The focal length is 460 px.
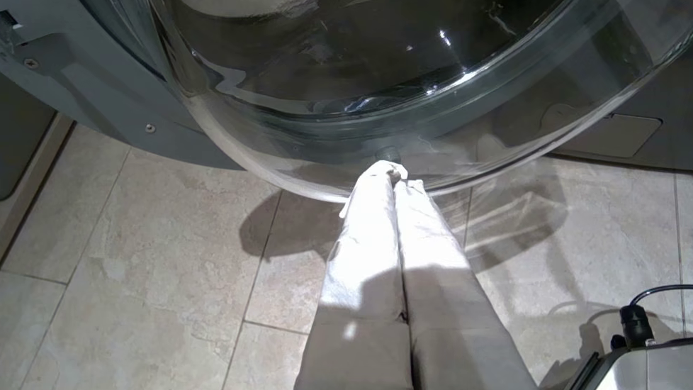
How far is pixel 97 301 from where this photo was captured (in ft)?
2.584

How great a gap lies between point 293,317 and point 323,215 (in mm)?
181

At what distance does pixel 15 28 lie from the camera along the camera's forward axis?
0.264 m

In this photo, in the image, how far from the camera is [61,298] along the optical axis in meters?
0.798

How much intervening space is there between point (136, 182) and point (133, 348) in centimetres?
31.0

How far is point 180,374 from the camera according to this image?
71.6 centimetres

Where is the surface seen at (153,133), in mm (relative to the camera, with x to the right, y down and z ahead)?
(-152, -48, 366)

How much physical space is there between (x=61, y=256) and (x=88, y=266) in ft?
0.202

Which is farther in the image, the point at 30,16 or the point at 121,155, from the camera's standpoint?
the point at 121,155

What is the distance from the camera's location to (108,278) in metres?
0.804

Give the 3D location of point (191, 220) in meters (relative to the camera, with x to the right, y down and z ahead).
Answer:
(-0.280, 0.047, 0.833)

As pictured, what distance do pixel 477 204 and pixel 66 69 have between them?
25.05 inches

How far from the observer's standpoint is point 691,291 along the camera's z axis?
0.685m

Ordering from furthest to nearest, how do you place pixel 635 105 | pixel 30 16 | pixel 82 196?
pixel 82 196 > pixel 635 105 > pixel 30 16

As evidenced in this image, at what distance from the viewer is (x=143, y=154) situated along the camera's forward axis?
909 mm

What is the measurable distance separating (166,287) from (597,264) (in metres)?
0.705

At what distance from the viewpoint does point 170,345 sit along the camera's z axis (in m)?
0.738

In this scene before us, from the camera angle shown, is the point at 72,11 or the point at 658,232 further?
the point at 658,232

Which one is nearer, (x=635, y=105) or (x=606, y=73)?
(x=606, y=73)

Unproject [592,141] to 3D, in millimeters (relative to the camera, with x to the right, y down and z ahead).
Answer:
(387, -84, 730)

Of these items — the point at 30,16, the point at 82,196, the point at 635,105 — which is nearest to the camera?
the point at 30,16

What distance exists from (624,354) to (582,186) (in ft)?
1.314

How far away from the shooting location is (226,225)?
32.33 inches
